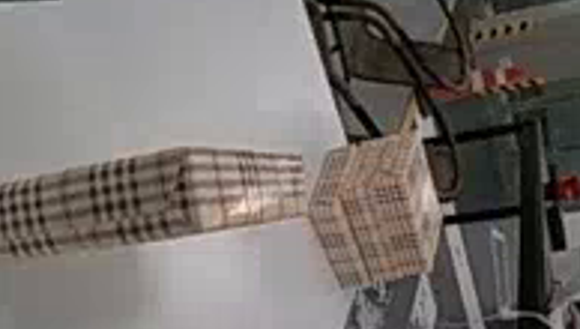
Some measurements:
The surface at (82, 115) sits 349 mm from the camera.
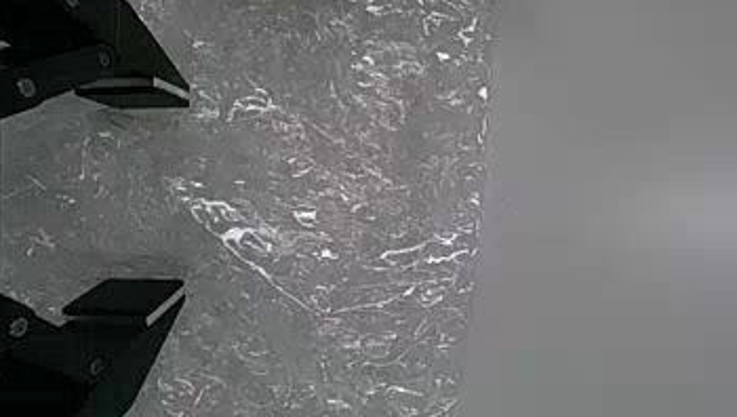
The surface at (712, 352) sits 227 mm from the camera.
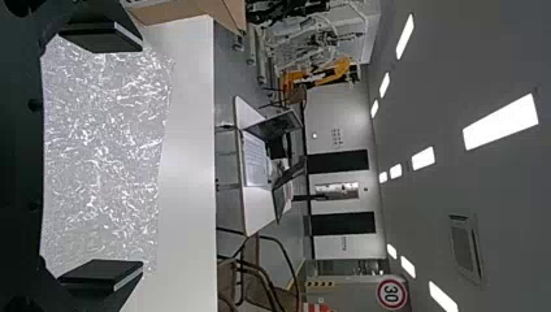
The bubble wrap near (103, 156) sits 293 mm from the camera.
